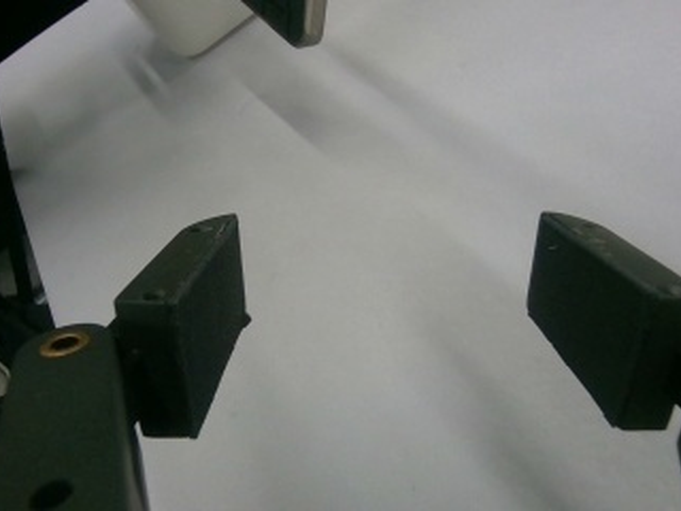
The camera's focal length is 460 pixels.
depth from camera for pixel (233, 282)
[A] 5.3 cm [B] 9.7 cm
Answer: B
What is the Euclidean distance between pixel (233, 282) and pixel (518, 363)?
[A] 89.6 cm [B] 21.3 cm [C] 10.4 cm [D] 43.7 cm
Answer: C
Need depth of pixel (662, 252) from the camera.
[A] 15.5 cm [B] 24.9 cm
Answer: A
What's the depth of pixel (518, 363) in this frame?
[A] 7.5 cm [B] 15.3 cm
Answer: B
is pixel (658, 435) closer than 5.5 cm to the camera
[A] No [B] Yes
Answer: A
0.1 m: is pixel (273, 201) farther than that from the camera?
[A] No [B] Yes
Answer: B
